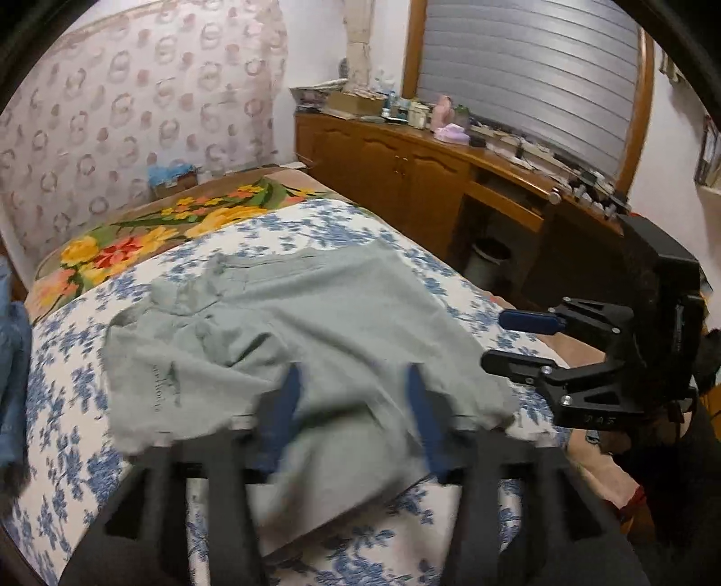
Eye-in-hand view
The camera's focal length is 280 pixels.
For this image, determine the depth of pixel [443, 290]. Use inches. 11.8 in.
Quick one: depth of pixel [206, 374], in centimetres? 19.5 cm.
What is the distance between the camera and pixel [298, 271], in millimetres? 295 mm.
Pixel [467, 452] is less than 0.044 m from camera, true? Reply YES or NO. NO.
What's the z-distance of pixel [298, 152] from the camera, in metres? 1.908 m.
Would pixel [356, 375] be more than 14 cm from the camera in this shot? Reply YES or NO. YES.
